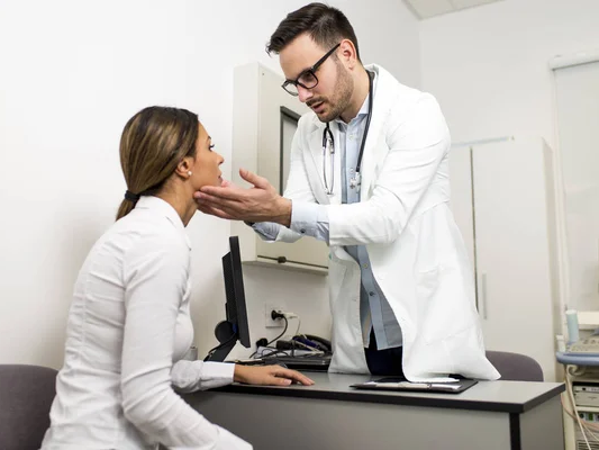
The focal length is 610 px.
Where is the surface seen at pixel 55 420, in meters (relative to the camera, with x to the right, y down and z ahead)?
(-0.42, 0.34, 1.05)

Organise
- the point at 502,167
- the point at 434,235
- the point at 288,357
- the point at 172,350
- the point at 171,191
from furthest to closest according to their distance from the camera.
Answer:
the point at 502,167
the point at 288,357
the point at 434,235
the point at 171,191
the point at 172,350

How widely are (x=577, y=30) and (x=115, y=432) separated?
3.62 meters

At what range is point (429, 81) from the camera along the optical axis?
162 inches

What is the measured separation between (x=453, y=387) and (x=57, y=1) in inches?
50.8

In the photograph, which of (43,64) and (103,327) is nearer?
(103,327)

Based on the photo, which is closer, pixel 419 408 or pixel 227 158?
pixel 419 408

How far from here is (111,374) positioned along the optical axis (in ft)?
3.50

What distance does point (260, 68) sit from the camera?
2.15 meters

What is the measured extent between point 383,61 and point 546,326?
67.7 inches

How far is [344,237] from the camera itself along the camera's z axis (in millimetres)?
1424

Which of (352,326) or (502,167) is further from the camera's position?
(502,167)

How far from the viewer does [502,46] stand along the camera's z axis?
388 centimetres

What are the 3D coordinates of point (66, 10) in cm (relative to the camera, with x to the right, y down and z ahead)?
(-58, -54, 152)

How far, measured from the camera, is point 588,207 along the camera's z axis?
3.54 meters

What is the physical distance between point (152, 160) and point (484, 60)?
3208 millimetres

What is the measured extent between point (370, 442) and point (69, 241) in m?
0.86

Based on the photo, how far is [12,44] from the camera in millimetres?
1376

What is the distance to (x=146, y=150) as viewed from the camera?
1.23 metres

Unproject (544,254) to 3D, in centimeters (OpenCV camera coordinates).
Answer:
(129, 16, 325)

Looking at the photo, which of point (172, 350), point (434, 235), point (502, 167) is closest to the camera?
point (172, 350)

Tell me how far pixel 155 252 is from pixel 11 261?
48 cm

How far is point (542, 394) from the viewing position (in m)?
1.21
